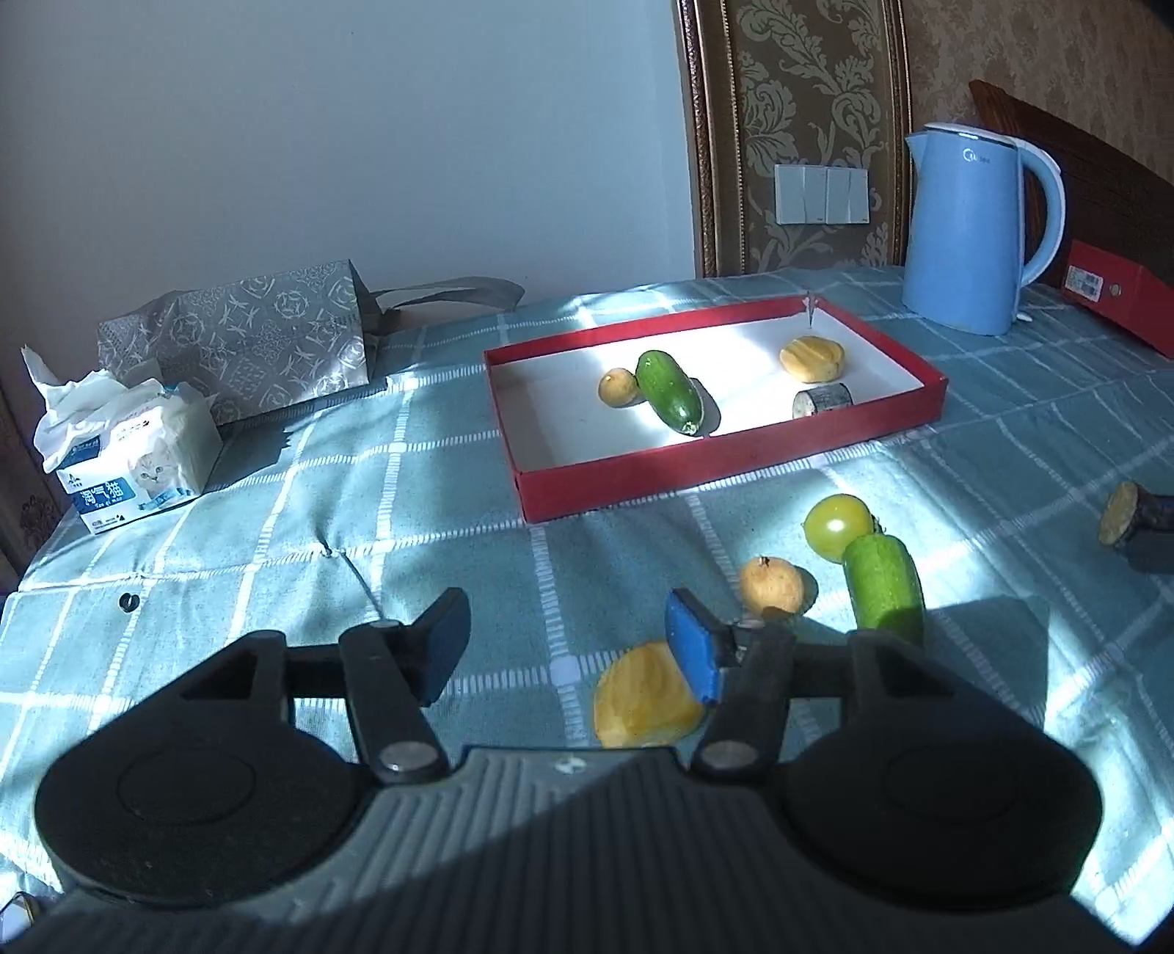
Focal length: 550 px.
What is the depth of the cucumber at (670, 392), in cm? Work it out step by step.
True span ~ 3.1 cm
Edges: (652, 406), (689, 379)
Apparent span = sqrt((689 - 652)**2 + (406 - 379)**2) = 46 px
Distance = focal length * true span / apparent span = 550 * 3.1 / 46 = 37.1 cm
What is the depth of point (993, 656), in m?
0.183
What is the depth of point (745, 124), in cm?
60.5
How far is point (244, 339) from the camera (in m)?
0.430
